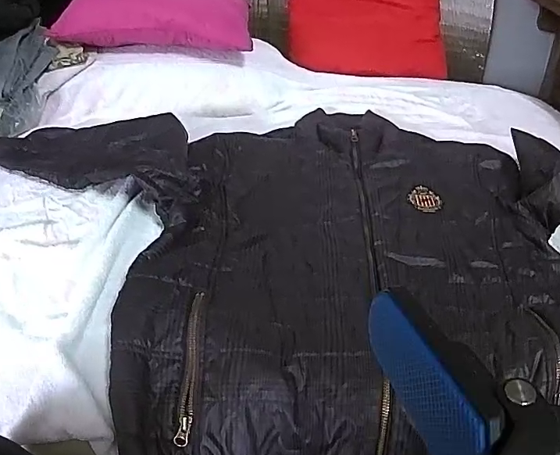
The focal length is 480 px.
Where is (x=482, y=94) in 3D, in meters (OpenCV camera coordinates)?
(0.468, -0.271, 0.986)

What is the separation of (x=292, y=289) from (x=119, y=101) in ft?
1.877

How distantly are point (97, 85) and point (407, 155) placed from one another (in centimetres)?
58.6

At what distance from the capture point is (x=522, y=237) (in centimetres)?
55.1

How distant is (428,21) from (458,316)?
0.869 meters

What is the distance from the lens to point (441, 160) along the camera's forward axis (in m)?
0.678

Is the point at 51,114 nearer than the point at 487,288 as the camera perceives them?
No

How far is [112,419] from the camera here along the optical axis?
38.6 centimetres

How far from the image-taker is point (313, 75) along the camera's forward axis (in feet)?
3.207

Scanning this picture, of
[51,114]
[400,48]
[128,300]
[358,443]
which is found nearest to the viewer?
[358,443]

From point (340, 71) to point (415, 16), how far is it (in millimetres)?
260

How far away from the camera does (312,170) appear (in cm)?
65.9

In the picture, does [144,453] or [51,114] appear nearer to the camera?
[144,453]

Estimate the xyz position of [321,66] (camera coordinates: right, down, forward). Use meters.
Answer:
(0.103, -0.356, 1.046)

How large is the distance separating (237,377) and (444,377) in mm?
322

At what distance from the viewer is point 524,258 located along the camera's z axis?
1.726 ft

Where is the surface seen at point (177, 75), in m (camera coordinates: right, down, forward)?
(-0.189, -0.287, 0.861)

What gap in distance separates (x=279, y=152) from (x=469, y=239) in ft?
0.985

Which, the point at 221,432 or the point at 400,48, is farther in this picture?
the point at 400,48

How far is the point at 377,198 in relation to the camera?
61.0 centimetres

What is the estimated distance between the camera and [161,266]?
474mm

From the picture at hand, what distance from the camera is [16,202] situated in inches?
23.41

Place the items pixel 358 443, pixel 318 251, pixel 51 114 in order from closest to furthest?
pixel 358 443
pixel 318 251
pixel 51 114
